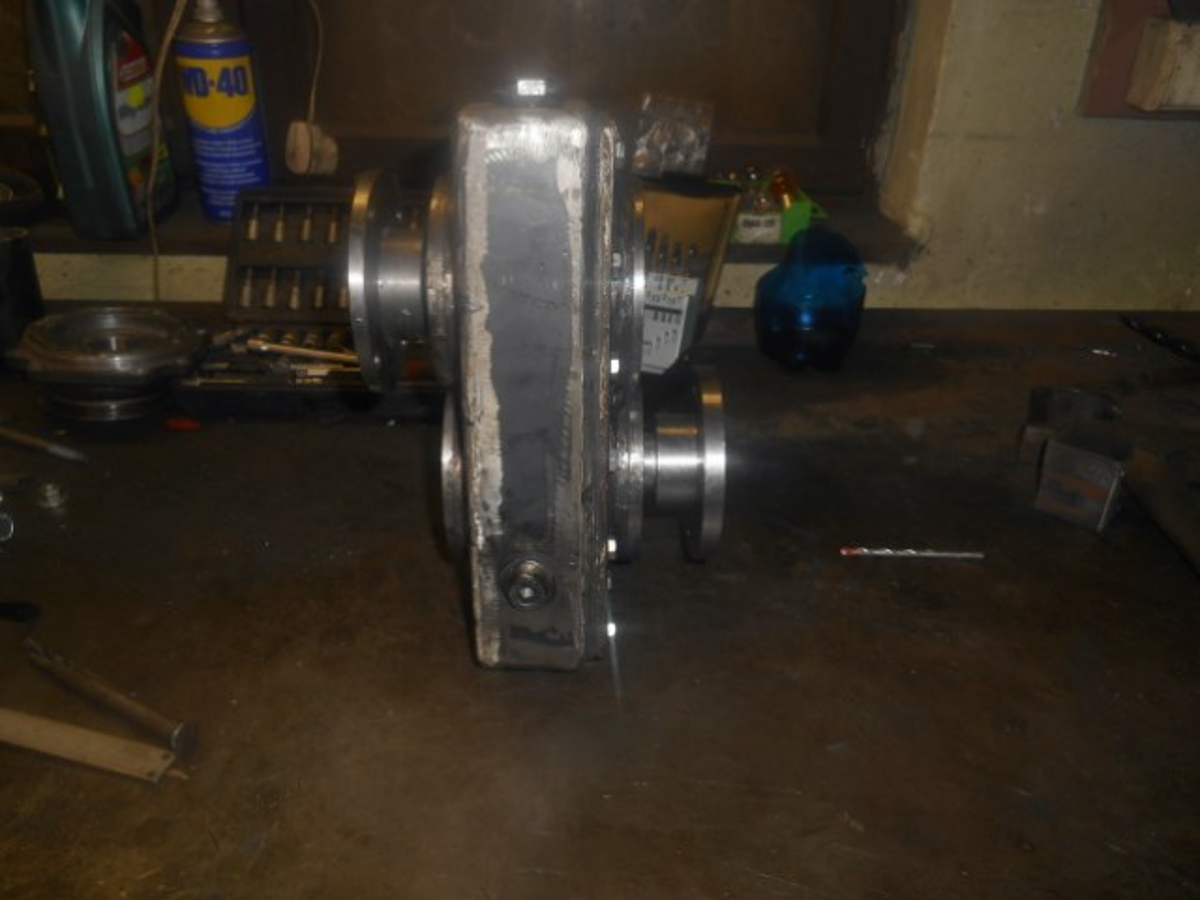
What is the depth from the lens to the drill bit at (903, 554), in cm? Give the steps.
Edge pixels: (838, 551), (985, 555)
Physical size across the view ≈ 6.9 cm
Size in pixels = √((985 - 838)² + (555 - 551)²) = 147 px
Focal length ≈ 900 px
Distance from the camera = focal length × physical size / size in pixels = 900 × 6.9 / 147 = 42.2 cm
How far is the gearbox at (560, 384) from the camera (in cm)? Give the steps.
Edge pixels: (384, 172), (575, 668)
Physical size across the view ≈ 21.0 cm
Size in pixels = √((575 - 384)² + (668 - 172)²) = 532 px
Distance from the camera = focal length × physical size / size in pixels = 900 × 21.0 / 532 = 35.5 cm
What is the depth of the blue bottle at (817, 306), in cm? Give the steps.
Edge pixels: (811, 224), (811, 370)
Physical size across the view ≈ 10.7 cm
Size in pixels = 370 - 224 = 146 px
Distance from the camera = focal length × physical size / size in pixels = 900 × 10.7 / 146 = 66.0 cm
